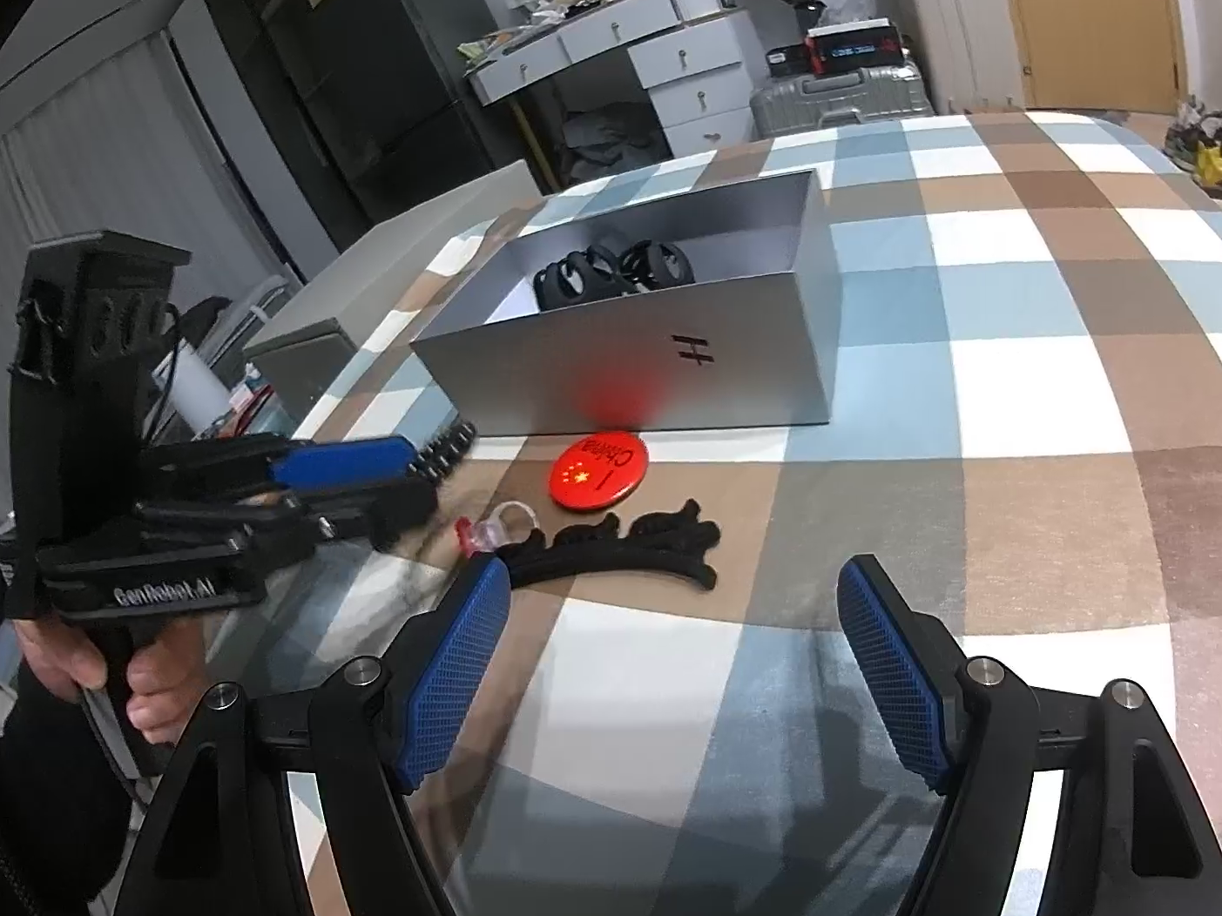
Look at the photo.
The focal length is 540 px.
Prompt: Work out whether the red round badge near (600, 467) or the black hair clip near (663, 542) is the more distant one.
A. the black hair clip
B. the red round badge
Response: B.

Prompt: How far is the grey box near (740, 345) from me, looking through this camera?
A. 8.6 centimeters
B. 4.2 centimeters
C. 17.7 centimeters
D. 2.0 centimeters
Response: C.

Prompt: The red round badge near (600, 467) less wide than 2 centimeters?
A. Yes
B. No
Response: B.

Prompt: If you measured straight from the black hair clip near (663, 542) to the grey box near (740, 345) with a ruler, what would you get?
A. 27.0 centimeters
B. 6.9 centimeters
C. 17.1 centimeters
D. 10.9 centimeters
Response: B.

